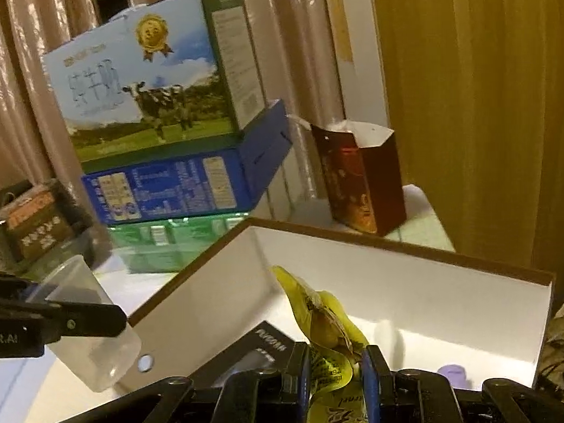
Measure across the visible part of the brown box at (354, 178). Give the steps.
Real span ~ 10.6 cm
Edges: (325, 183), (399, 172)
Apparent span = sqrt((399 - 325)**2 + (183 - 172)**2) = 75 px
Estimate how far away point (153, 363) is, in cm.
37.1
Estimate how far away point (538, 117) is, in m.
0.636
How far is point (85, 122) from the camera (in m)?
0.451
